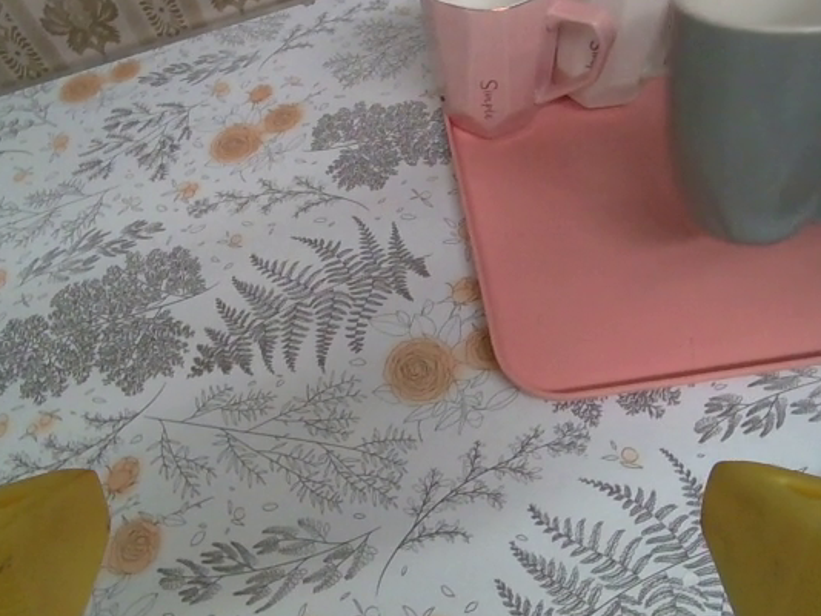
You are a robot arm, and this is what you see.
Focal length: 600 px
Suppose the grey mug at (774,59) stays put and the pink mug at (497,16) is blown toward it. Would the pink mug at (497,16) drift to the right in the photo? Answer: Yes.
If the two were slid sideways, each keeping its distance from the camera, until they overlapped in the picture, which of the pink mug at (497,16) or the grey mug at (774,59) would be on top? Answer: The grey mug.
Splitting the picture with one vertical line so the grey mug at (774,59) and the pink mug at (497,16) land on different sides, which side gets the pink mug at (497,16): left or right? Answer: Left.
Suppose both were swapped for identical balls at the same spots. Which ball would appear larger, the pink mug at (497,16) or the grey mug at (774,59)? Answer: The grey mug.
